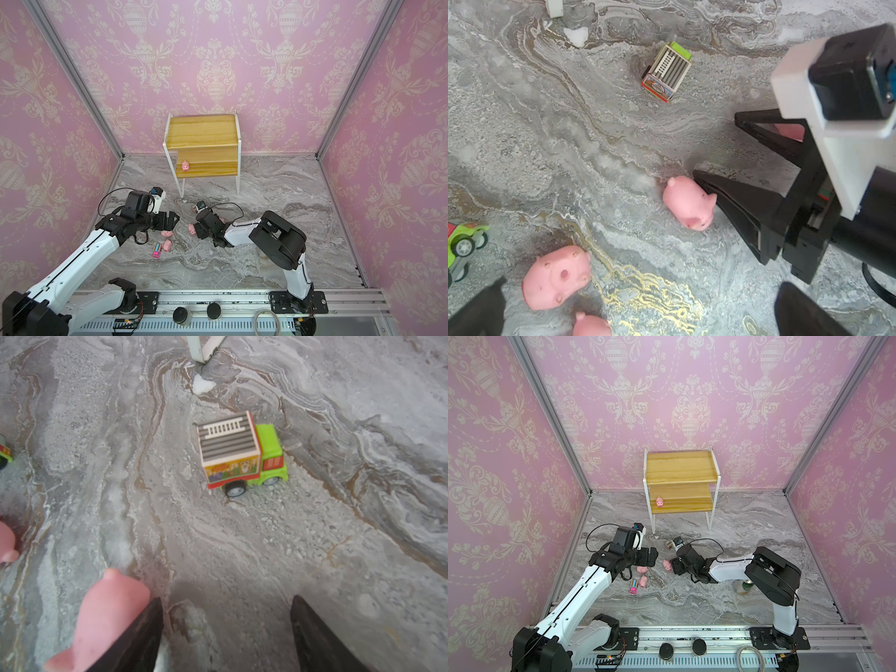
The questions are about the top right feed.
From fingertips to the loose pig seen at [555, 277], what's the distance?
11.7 cm.

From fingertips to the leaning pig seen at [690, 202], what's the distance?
13.2 cm.

